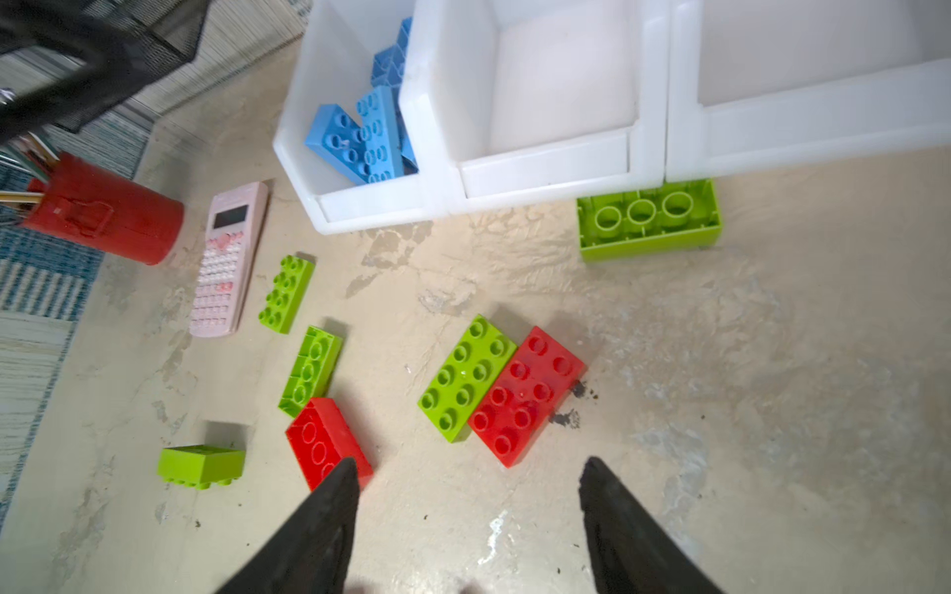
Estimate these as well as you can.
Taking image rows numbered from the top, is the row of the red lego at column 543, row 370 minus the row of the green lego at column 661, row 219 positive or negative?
positive
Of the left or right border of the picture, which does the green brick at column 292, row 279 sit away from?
right
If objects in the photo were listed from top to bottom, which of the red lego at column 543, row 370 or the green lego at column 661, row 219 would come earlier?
the green lego
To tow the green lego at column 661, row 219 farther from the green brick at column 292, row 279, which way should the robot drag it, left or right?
right
